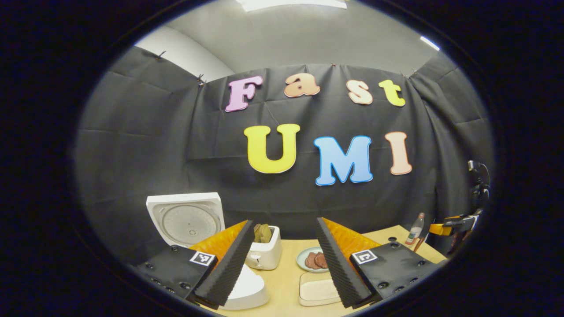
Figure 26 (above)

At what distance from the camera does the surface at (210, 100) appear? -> Approximately 100.4 centimetres.
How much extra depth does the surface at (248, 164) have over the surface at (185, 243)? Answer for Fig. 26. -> It's 55.2 centimetres deeper.
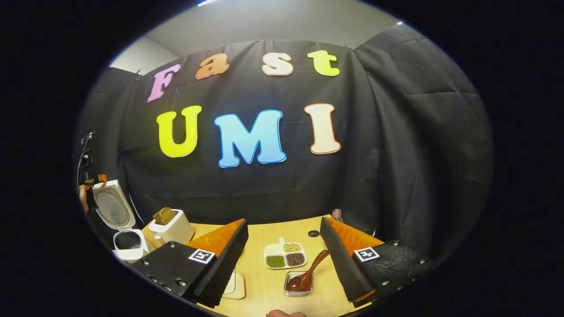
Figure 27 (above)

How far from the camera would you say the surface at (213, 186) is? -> That's 63.2 centimetres.
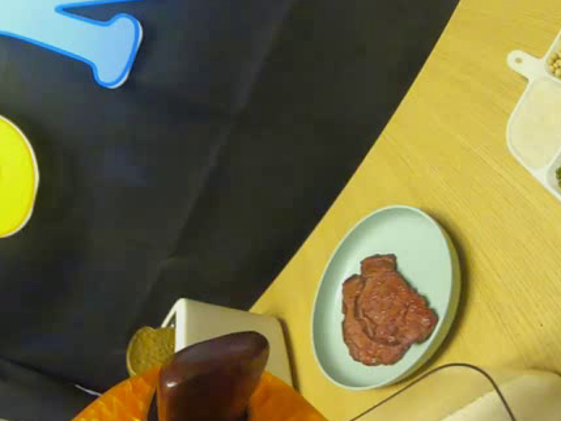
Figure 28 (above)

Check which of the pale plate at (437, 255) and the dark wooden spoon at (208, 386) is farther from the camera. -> It would be the pale plate.
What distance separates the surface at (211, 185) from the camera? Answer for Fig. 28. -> Its depth is about 57.8 centimetres.
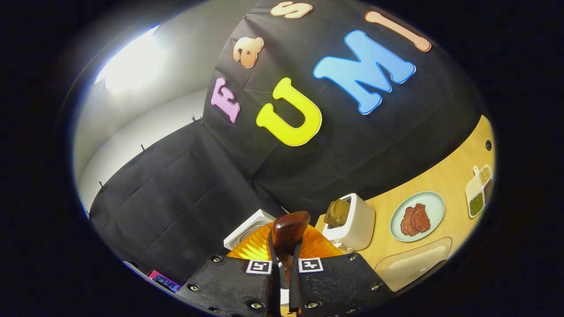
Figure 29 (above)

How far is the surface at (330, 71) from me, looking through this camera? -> Depth: 40.2 centimetres.
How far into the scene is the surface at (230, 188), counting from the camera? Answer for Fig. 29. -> Looks like 100.7 centimetres.
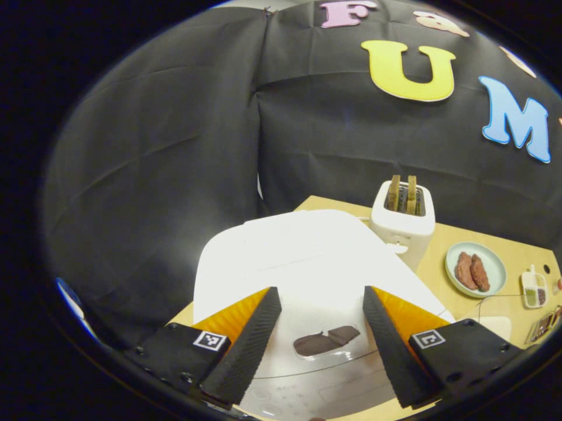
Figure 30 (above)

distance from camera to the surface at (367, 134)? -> The camera is 47.1 centimetres from the surface at (367, 134).
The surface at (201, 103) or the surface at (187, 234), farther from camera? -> The surface at (187, 234) sits farther back.
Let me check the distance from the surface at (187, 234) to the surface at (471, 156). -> They're about 94.2 centimetres apart.
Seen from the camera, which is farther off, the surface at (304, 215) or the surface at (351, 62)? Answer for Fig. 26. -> The surface at (351, 62), by depth.
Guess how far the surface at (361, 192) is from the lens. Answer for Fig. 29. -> Approximately 58.6 centimetres.
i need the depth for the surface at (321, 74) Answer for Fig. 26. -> Depth: 84.7 centimetres.
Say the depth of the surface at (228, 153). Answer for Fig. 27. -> About 63.5 centimetres from the camera.
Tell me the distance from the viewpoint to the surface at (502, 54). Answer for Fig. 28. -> Maybe 34.6 centimetres.
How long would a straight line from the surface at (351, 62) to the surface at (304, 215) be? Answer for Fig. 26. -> ~286.0 centimetres
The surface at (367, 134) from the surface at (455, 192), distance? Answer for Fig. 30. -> Roughly 34.0 centimetres.
